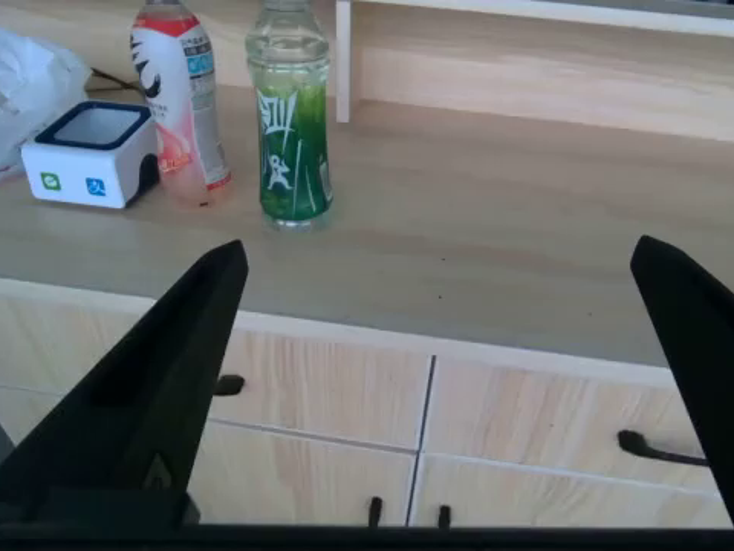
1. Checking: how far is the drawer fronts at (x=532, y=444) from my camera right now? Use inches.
18.1
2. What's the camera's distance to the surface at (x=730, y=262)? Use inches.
19.0
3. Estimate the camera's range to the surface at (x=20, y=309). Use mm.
452
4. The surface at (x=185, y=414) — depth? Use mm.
90
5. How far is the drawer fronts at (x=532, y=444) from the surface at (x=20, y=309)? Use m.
0.465
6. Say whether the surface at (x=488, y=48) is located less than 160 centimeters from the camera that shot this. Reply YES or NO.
YES
